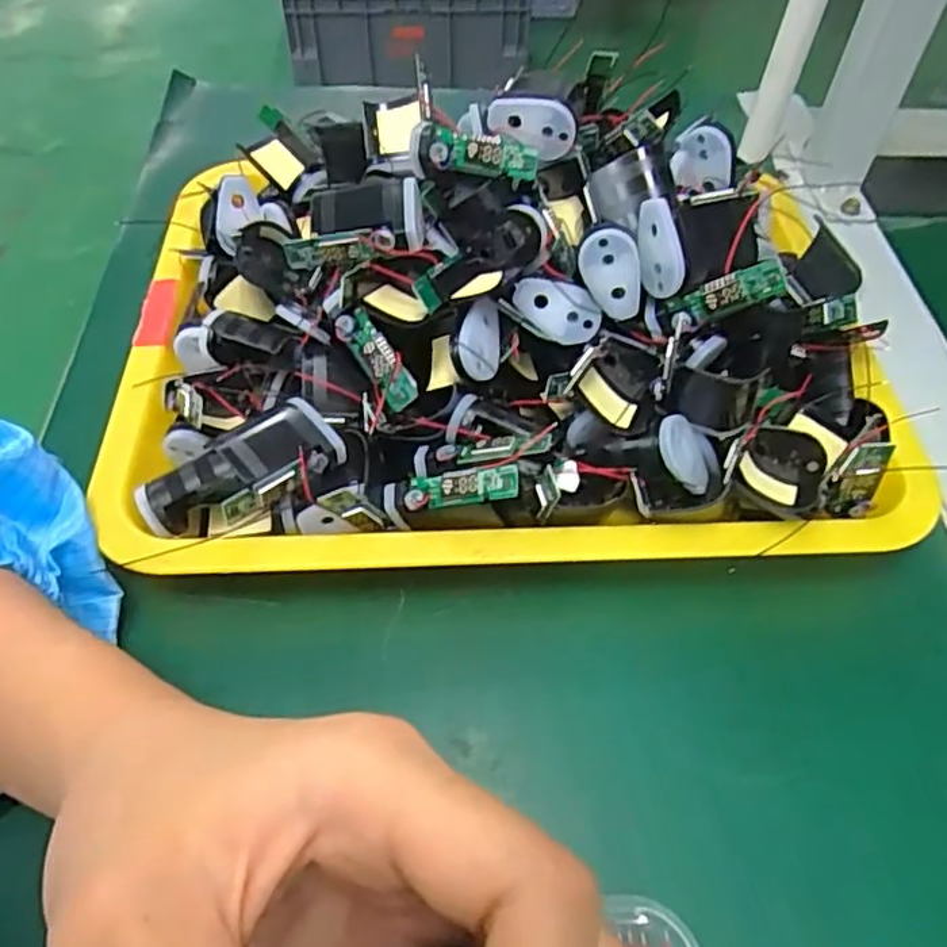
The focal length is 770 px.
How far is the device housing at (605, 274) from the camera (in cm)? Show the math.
Edge pixels: (604, 226), (615, 322)
Actual size ≈ 3.8 cm
Apparent size = √((615 - 604)² + (322 - 226)²) = 97 px
Distance = focal length · actual size / apparent size = 770 · 3.8 / 97 = 30.2 cm
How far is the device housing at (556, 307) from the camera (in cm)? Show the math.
Edge pixels: (511, 296), (600, 325)
Actual size ≈ 3.8 cm
Apparent size = √((600 - 511)² + (325 - 296)²) = 94 px
Distance = focal length · actual size / apparent size = 770 · 3.8 / 94 = 31.1 cm
